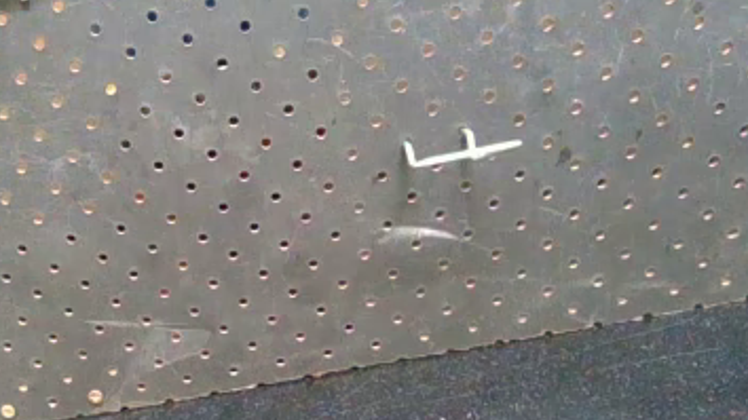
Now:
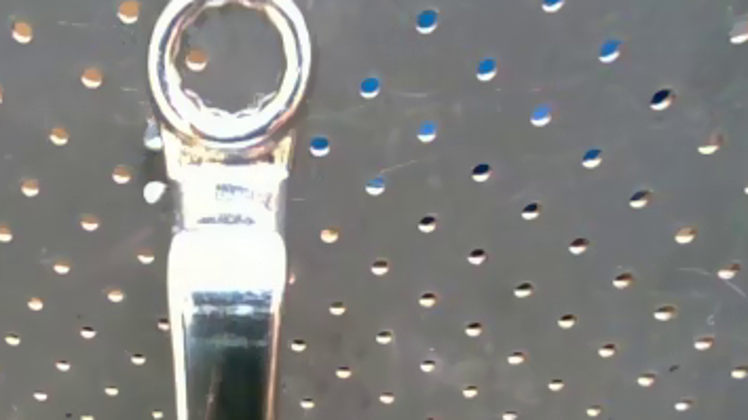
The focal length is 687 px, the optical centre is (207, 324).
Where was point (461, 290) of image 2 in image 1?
[184, 68]
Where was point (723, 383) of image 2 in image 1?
[369, 132]
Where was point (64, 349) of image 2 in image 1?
out of view
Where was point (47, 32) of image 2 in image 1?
out of view
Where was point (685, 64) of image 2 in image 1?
out of view
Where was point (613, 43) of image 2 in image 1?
out of view
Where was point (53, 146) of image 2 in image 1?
out of view
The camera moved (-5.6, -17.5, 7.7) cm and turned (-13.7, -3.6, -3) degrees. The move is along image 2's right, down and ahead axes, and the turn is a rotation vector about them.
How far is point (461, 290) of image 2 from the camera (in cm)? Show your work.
In image 1: (184, 68)
Lens distortion: small
With the camera's turn undone = (184, 68) rotated by (13.7, 3.6, 3) degrees = (247, -142)
Disparity in y = -142 − 290 = -432 px
Pixels from centre = -142 − 324 = -466 px
Depth = (focal length × move down − pixels from centre × move ahead) / disparity = (687 × (-17.5) − (-466) × 7.7) / (-432) = (-12022.5 − (-3588.2)) / (-432) = -8434.3 / (-432) = 19.5 cm
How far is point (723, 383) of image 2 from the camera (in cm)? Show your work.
In image 1: (369, 132)
Lens distortion: small
With the camera's turn undone = (369, 132) rotated by (13.7, 3.6, 3) degrees = (451, -56)
Disparity in y = -56 − 383 = -439 px
Pixels from centre = -56 − 324 = -380 px
Depth = (focal length × move down − pixels from centre × move ahead) / disparity = (687 × (-17.5) − (-380) × 7.7) / (-439) = (-12022.5 − (-2926)) / (-439) = -9096.5 / (-439) = 20.7 cm
